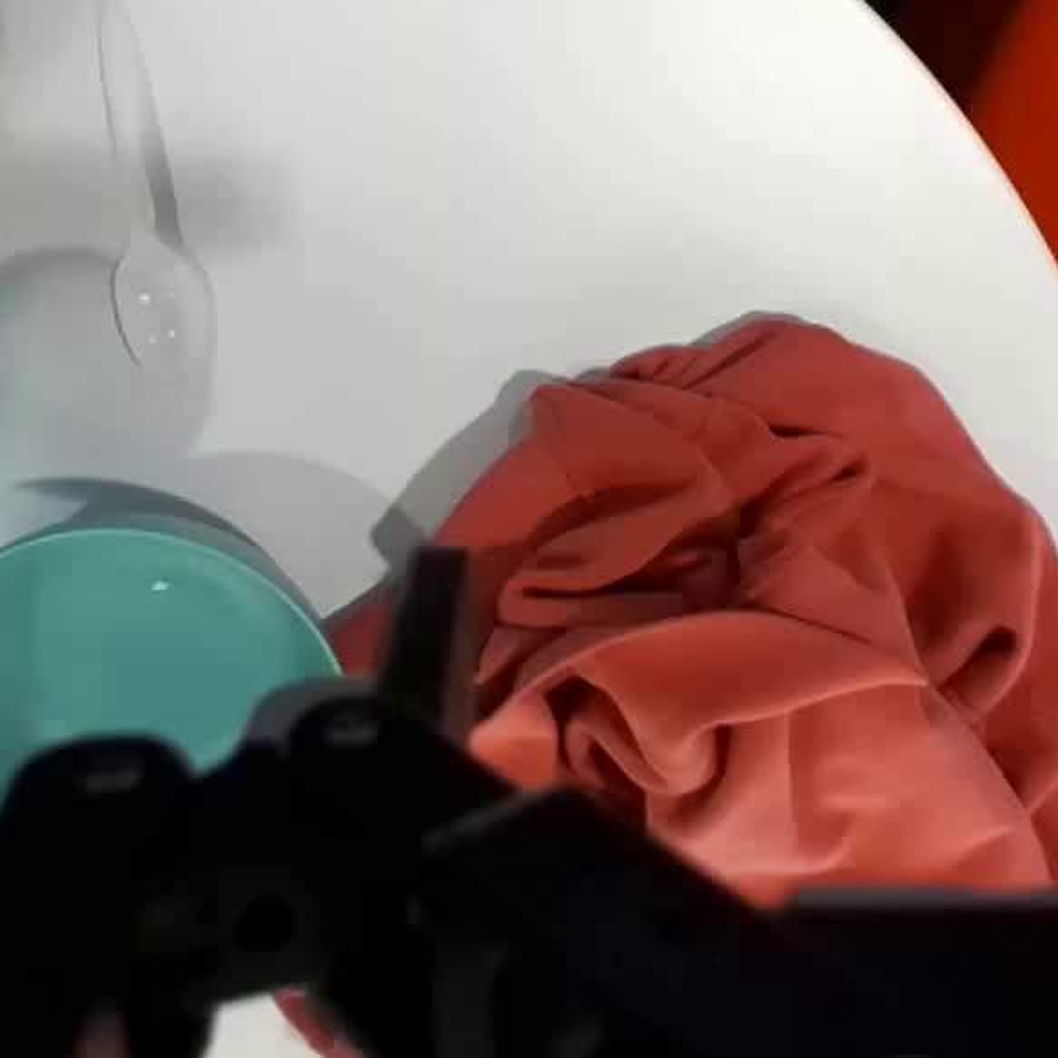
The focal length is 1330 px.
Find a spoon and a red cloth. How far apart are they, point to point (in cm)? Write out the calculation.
Spoon: pixel (167, 314), depth ≈ 52.2 cm
Red cloth: pixel (788, 659), depth ≈ 47.8 cm
Gap in the image plane ≈ 26.9 cm
Depth gap = 52.2 - 47.8 = 4.4 cm
Distance = √(gap in the image plane² + depth gap²) = √(26.9² + 4.4²) = 27.3 cm
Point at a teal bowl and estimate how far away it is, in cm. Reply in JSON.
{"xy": [126, 628], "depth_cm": 55.6}
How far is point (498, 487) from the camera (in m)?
0.524
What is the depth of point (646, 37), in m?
0.511
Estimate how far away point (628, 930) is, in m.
0.085
